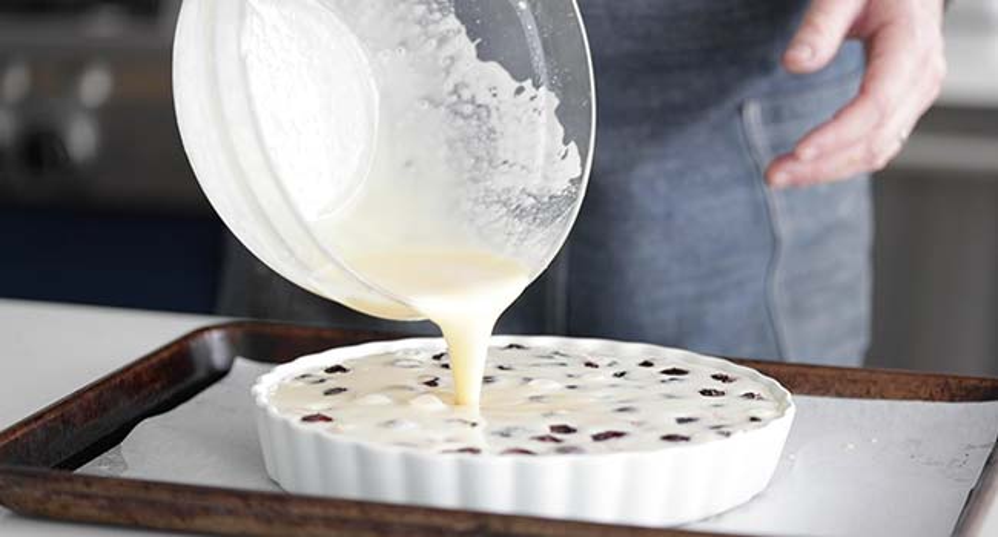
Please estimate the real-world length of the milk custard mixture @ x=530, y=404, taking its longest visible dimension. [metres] 0.26 m, roughly.
